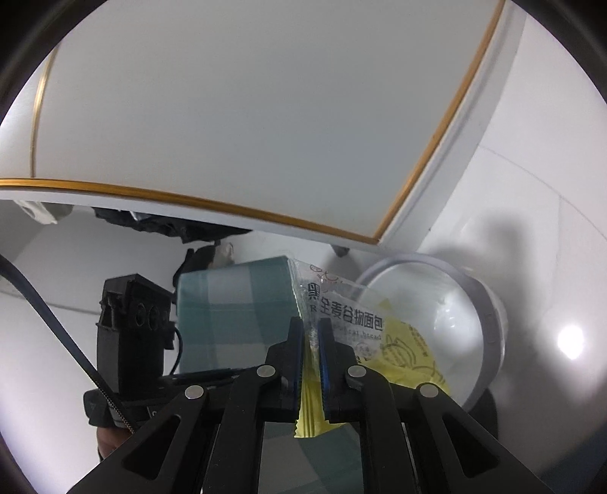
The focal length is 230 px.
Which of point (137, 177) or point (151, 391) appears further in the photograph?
point (137, 177)

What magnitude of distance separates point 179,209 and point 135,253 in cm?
204.4

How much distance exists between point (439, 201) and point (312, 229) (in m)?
0.238

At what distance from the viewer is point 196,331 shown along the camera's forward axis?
0.296m

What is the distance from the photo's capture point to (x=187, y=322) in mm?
301

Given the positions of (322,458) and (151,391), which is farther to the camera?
(322,458)

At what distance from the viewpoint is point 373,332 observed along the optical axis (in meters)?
0.156

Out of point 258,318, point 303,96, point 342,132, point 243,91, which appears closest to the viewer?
point 243,91

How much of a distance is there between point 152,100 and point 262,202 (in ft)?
0.573

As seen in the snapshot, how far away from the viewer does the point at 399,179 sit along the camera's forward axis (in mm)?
312

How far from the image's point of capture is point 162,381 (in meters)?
0.115

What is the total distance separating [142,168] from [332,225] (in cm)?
25.8

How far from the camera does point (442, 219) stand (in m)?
0.383

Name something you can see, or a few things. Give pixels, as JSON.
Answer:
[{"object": "bin", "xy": [489, 315]}, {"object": "wrapper", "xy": [353, 327]}]

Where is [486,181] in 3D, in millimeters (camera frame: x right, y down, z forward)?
(308, -143, 302)

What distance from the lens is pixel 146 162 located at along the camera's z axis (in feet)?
0.593

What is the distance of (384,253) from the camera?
0.412 metres

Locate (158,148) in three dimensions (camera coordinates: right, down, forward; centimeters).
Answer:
(-15.1, -11.6, 17.7)
